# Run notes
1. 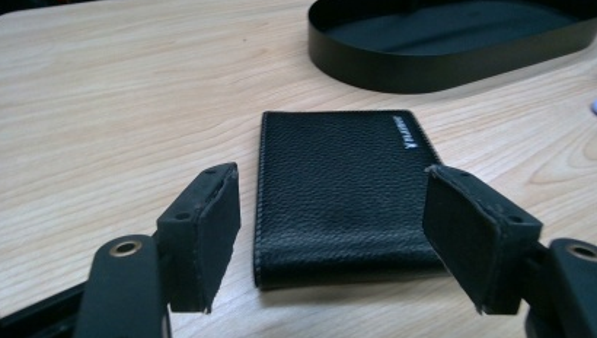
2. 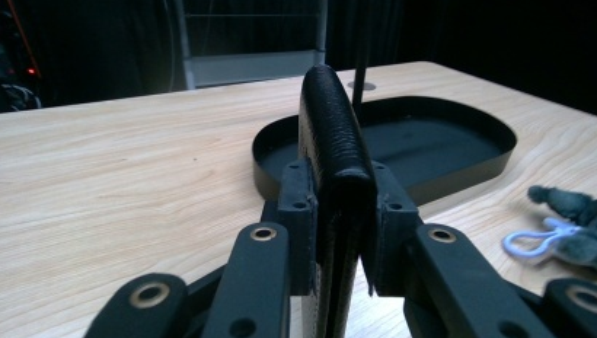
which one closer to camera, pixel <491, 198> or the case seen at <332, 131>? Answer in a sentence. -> The nearer one is the case seen at <332, 131>.
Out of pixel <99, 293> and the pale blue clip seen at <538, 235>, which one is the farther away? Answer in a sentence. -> The pale blue clip seen at <538, 235> lies farther out.
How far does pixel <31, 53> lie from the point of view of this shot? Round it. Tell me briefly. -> Roughly 150 cm from the viewpoint.
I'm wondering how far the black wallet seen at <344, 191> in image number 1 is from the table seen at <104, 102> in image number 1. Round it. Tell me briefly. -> Estimated: 20 cm.
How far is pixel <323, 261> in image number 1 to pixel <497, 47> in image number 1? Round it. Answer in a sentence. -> I'd say 21 cm.
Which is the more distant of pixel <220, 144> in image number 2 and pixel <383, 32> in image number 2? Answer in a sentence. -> Pixel <383, 32> in image number 2, it's more distant.
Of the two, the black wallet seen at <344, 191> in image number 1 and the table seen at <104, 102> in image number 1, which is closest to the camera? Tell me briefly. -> the black wallet
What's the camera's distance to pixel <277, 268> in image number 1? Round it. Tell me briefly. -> Roughly 12 cm from the viewpoint.
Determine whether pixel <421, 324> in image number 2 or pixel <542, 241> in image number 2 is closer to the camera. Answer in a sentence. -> Pixel <421, 324> in image number 2 is closer to the camera.
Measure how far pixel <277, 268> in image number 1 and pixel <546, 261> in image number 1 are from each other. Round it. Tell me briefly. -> ~9 cm
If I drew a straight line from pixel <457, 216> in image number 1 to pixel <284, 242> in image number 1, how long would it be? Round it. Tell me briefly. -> Approximately 7 cm.
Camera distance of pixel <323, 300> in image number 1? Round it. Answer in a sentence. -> I'd say 13 cm.
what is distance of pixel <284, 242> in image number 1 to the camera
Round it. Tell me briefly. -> About 13 cm from the camera.
